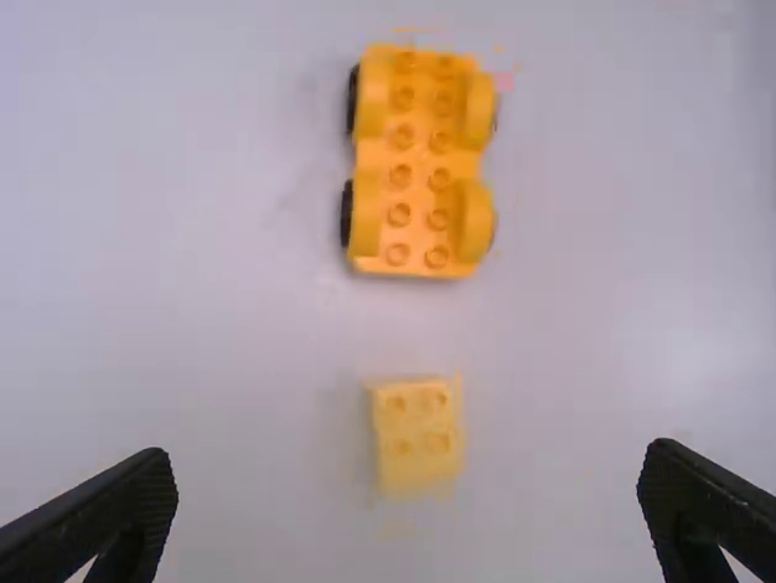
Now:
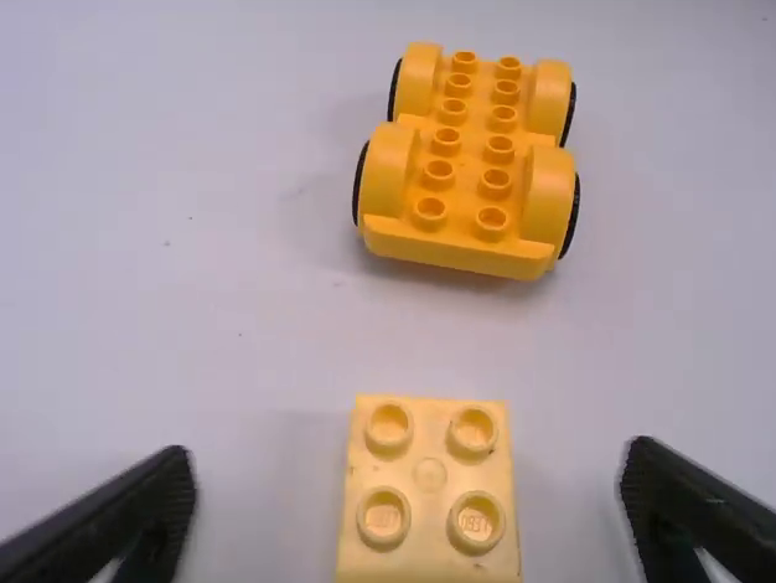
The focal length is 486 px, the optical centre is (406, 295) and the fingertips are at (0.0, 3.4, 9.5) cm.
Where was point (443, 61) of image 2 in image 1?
[389, 74]
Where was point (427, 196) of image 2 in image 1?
[395, 239]
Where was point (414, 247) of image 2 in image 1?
[388, 274]
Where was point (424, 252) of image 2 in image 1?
[394, 275]
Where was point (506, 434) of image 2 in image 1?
[453, 400]
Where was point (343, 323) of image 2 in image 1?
[345, 322]
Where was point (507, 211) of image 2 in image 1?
[448, 239]
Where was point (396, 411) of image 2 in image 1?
[397, 399]
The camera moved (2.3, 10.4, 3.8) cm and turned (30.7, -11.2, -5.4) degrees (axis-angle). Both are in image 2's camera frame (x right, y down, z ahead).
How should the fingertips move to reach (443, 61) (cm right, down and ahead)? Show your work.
Match in image 1: (389, 74)
Lens distortion: small
With the camera's turn undone = (389, 74) rotated by (-30.7, 11.2, 5.4) degrees = (492, 351)
Parallax in y = 351 − 61 = 290 px
Pixels from centre = 351 − 295 = 56 px
Depth = (focal length × move down − pixels from centre × move ahead) ÷ parallax = (486 × 10.4 − 56 × 3.8) ÷ 290 = (5054.4 − 212.8) ÷ 290 = 4841.6 ÷ 290 = 16.7 cm
Right of the camera = (x − centre x) × depth ÷ focal length = (443 − 406) × 16.7 ÷ 486 = 1.3 cm
Down from the camera = (y − centre y) × depth ÷ focal length = (61 − 295) × 16.7 ÷ 486 = -8.0 cm
From the fingertips = (right, down, depth) − fingertips = (1.3, -8.0, 16.7) − (0.0, 3.4, 9.5) = (1.3, -11.4, 7.2) cm
If I closed now, would that point be between the fingertips? no
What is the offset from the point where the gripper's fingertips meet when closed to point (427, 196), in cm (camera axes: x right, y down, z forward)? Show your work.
Match in image 1: (395, 239)
Lens distortion: small
With the camera's turn undone = (395, 239) rotated by (-30.7, 11.2, 5.4) degrees = (489, 519)
Parallax in y = 519 − 196 = 323 px
Pixels from centre = 519 − 295 = 224 px
Depth = (focal length × move down − pixels from centre × move ahead) ÷ parallax = (486 × 10.4 − 224 × 3.8) ÷ 323 = (5054.4 − 851.2) ÷ 323 = 4203.2 ÷ 323 = 13.0 cm
Right of the camera = (x − centre x) × depth ÷ focal length = (427 − 406) × 13.0 ÷ 486 = 0.6 cm
Down from the camera = (y − centre y) × depth ÷ focal length = (196 − 295) × 13.0 ÷ 486 = -2.6 cm
From the fingertips = (right, down, depth) − fingertips = (0.6, -2.6, 13.0) − (0.0, 3.4, 9.5) = (0.6, -6.0, 3.5) cm
If I closed now, would that point be between the fingertips? no
